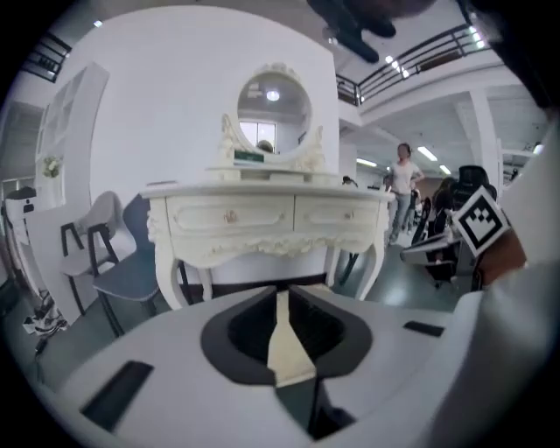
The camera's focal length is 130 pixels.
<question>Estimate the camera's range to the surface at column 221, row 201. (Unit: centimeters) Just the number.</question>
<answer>28.8</answer>
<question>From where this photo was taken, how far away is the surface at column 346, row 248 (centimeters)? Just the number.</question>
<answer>40.4</answer>
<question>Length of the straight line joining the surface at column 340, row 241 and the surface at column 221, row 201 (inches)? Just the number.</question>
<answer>14.2</answer>
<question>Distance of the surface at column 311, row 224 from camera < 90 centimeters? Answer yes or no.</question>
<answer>Yes</answer>
